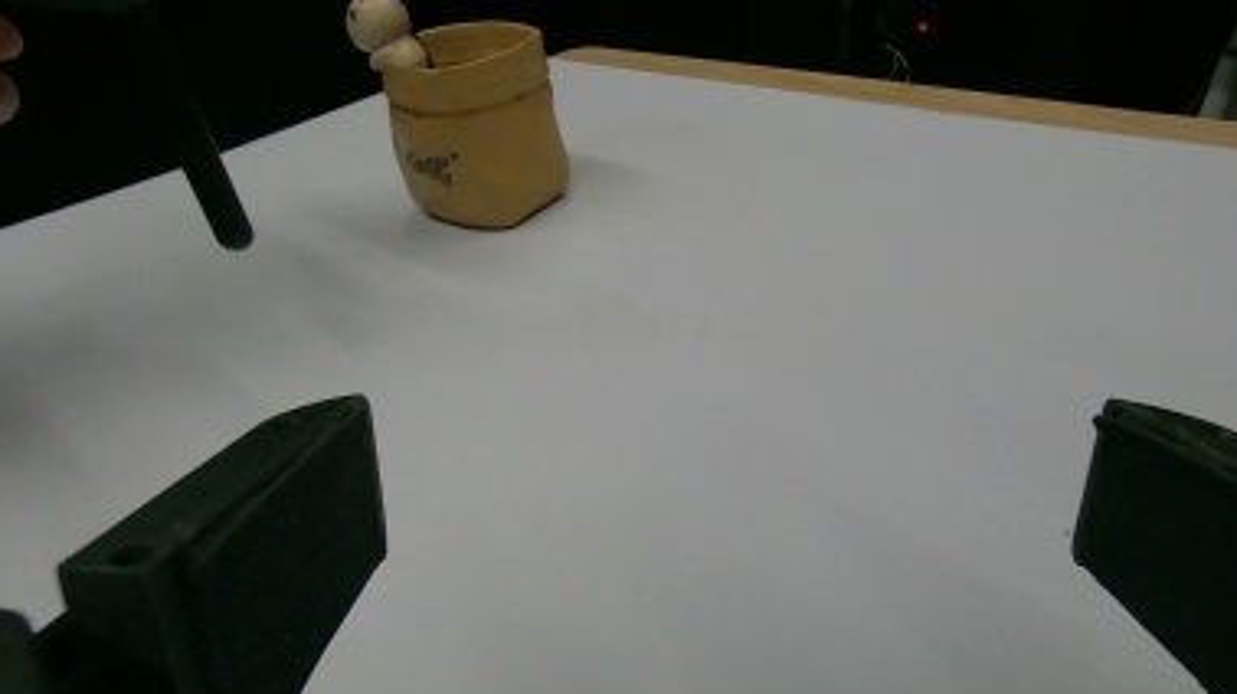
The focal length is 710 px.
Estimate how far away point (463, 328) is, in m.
0.279
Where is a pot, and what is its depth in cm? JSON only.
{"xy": [476, 126], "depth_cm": 31.2}
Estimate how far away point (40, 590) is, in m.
0.200
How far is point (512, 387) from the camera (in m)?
0.247
